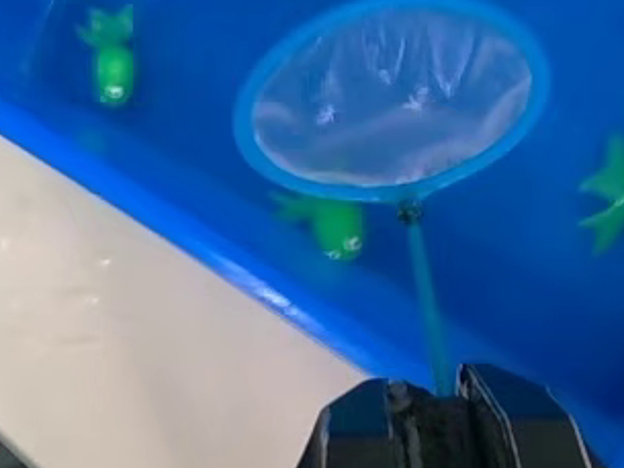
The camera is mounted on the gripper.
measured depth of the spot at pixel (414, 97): 7.8 in
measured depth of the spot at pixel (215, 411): 12.6 in
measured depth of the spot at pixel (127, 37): 12.9 in
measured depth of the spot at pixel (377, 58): 8.2 in
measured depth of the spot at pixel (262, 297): 8.7 in
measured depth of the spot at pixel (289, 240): 10.2 in
